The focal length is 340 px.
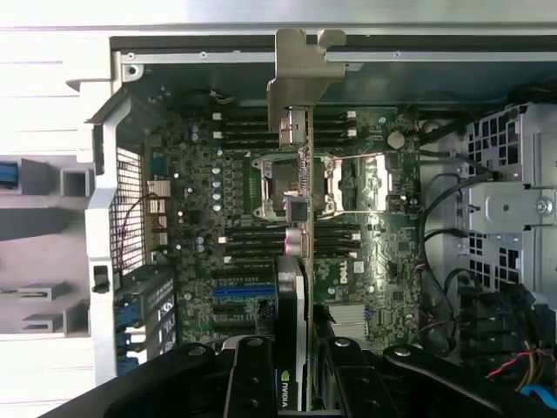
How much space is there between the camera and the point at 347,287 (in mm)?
399

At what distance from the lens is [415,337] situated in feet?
1.325

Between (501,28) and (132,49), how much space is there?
0.422m

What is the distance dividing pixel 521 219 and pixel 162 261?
36.9 cm

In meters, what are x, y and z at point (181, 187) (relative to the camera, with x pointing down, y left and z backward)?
(-0.029, 0.108, -0.386)

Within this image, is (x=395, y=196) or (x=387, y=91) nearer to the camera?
(x=387, y=91)

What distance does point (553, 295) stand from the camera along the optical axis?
32.2 centimetres

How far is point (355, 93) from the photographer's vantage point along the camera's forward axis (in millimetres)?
353

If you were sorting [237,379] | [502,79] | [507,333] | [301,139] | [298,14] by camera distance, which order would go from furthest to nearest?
1. [298,14]
2. [507,333]
3. [502,79]
4. [301,139]
5. [237,379]

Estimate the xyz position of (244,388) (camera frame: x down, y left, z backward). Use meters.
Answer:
(0.041, 0.008, -0.080)

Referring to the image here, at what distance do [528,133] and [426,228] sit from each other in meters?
0.141

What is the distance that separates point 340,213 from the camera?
39.3 centimetres

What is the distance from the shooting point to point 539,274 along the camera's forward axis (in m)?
0.326

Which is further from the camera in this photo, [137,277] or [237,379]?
[137,277]

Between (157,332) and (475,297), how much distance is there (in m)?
0.309

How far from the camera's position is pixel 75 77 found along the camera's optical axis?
0.235 metres

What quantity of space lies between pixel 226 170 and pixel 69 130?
194mm

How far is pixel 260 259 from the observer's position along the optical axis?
1.283 ft

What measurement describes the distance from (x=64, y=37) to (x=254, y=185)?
0.283 metres

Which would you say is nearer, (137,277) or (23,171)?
(137,277)

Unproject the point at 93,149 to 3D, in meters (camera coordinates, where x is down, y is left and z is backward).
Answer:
(-0.047, 0.136, -0.250)

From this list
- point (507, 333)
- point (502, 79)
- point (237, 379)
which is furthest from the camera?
point (507, 333)

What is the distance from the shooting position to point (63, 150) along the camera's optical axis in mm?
399
